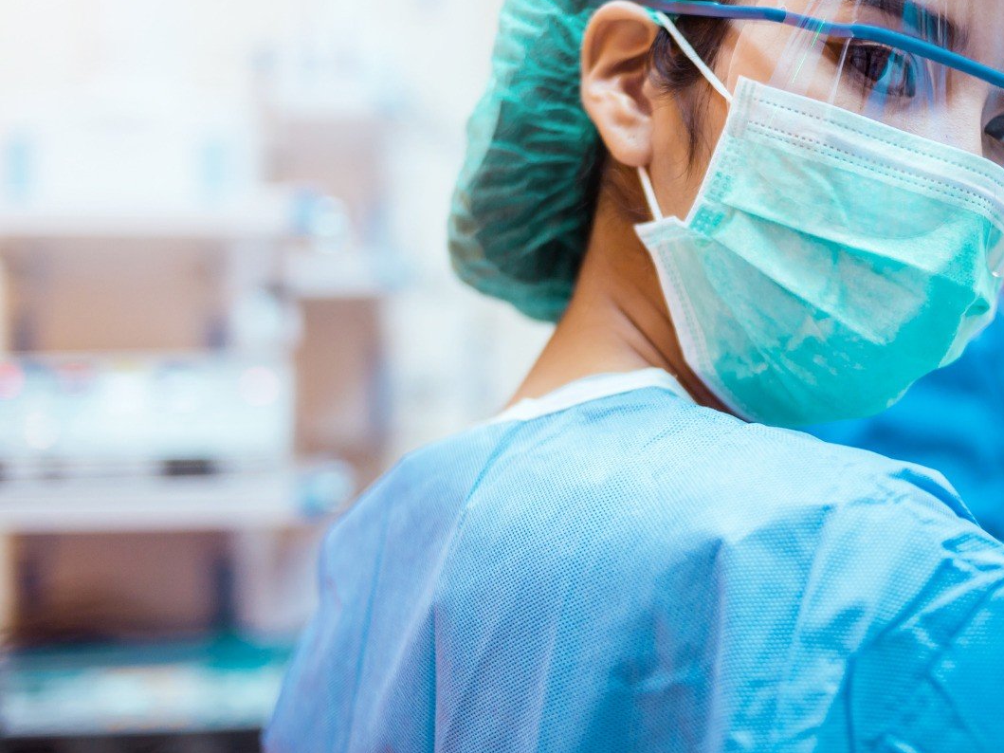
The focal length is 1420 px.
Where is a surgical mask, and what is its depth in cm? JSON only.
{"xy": [827, 258], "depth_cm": 44.1}
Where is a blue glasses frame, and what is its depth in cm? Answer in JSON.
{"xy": [901, 43], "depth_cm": 42.2}
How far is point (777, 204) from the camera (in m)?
0.444
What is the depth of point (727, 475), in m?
0.381
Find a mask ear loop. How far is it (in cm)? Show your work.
Pixel: (704, 73)
Endpoints: (654, 219), (686, 37)
Apparent size = √((686 - 654)² + (219 - 37)²) = 185 px
True size ≈ 6.0 cm
Depth = focal length × true size / apparent size = 1420 × 6.0 / 185 = 46.1 cm
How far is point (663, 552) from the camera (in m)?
0.375
